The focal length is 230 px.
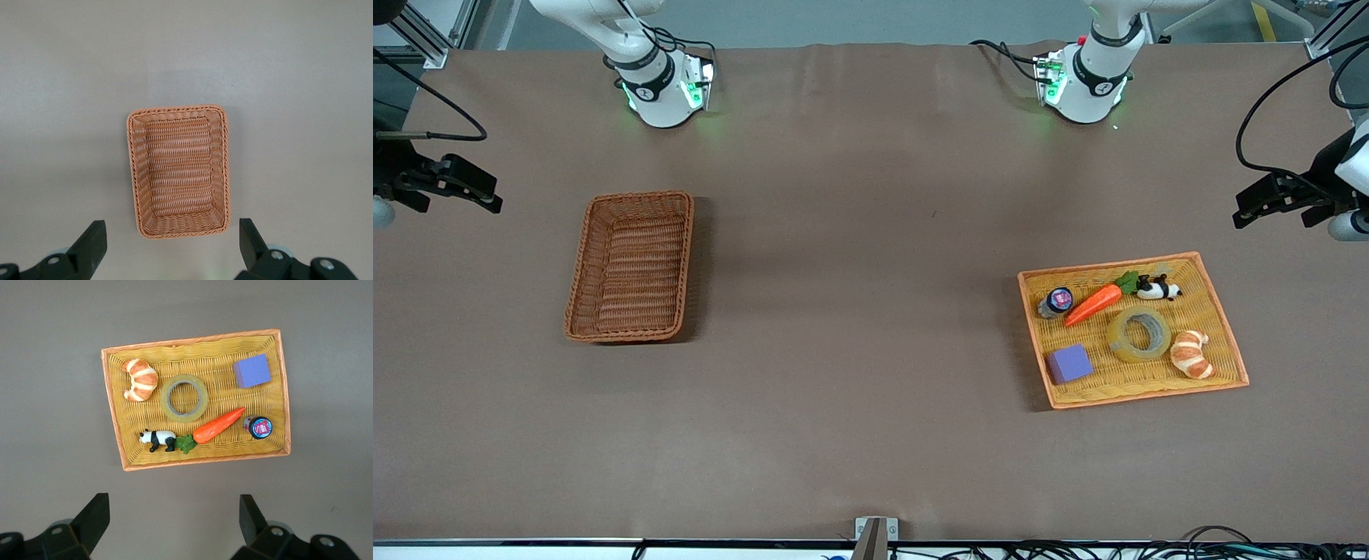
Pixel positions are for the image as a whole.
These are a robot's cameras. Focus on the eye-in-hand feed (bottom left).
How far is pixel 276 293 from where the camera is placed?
1.738 ft

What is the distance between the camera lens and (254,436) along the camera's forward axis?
0.493 meters

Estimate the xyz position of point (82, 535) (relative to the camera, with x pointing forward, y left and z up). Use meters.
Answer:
(0.115, 0.055, -0.058)

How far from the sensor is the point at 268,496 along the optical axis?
601mm

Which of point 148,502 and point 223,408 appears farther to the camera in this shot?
point 148,502

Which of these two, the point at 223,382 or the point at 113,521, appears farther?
the point at 113,521

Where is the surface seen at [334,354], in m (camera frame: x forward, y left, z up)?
(0.547, -0.356, 0.166)

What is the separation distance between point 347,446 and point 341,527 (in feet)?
0.748

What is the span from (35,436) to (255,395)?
0.576 metres

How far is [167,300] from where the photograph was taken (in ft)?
1.760

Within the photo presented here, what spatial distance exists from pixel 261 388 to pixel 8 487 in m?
0.716

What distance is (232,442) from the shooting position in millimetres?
574

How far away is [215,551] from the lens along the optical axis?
24.67 inches

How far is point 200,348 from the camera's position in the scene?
1.684ft

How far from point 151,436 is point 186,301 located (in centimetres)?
33.4

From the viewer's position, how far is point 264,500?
1.978 feet

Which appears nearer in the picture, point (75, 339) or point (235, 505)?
point (75, 339)
